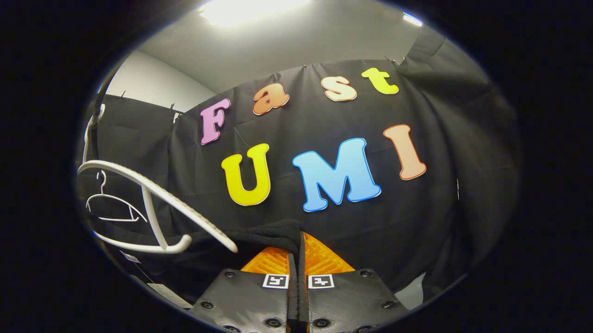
Check: point (393, 110) nearer than 10 inches to camera?
A: No
B: Yes
Answer:
A: No
Along the viewing direction, how far away is point (304, 194)?
A: 23.8 inches
B: 16.0 inches
Answer:
A: 23.8 inches
distance from point (393, 110) to point (259, 90)?
A: 30.9 inches
B: 53.1 inches
C: 18.0 inches
D: 91.3 inches
Answer:
A: 30.9 inches
Work out how far point (304, 194) is from point (375, 216).
A: 25.9 inches
B: 112.3 inches
C: 53.9 inches
D: 12.5 inches
Answer:
D: 12.5 inches
What is the distance between the camera and point (235, 157)?
A: 28.1 inches
B: 58.6 inches
Answer:
A: 28.1 inches
What's the straight distance from point (192, 173) over to point (235, 157)?
A: 25.6 inches
B: 13.5 inches
Answer:
B: 13.5 inches
Distance of point (259, 90) from the lens?
A: 68.1 inches
B: 46.0 inches
C: 31.1 inches
Answer:
C: 31.1 inches
